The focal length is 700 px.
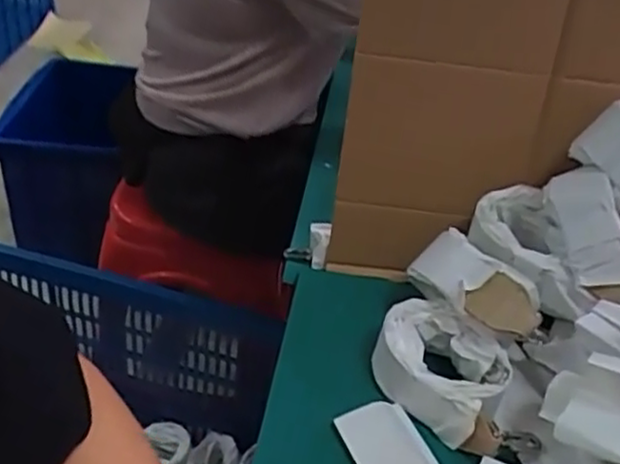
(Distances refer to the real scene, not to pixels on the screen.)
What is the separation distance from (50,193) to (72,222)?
0.339ft

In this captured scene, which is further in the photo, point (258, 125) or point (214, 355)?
point (214, 355)

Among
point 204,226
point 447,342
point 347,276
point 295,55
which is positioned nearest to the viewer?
point 447,342

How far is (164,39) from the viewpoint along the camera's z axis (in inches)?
37.23

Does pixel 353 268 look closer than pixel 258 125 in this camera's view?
Yes

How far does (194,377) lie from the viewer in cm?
118.3

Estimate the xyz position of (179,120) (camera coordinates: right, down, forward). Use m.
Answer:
(-0.184, -0.158, 0.983)

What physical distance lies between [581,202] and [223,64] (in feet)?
1.591

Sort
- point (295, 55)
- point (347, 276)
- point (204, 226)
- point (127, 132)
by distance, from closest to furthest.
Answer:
1. point (347, 276)
2. point (295, 55)
3. point (204, 226)
4. point (127, 132)

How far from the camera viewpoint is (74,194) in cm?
147.1

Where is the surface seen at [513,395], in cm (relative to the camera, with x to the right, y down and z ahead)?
(15.8, 12.7, 53.9)

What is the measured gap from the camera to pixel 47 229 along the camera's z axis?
150.0 cm

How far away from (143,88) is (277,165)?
235 mm

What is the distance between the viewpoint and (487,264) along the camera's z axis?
53.5 cm

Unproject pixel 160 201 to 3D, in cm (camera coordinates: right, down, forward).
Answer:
(-25.6, -5.3, 119.0)

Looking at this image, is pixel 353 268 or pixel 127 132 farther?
pixel 127 132

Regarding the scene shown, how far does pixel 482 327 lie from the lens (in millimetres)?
537

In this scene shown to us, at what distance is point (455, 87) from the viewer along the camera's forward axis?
65.7 centimetres

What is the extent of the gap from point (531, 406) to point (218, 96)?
56.6cm

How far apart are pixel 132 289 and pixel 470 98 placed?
2.136 feet

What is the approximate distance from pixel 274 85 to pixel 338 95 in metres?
0.173

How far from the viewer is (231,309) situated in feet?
3.718

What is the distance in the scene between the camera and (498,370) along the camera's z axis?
51.1 centimetres
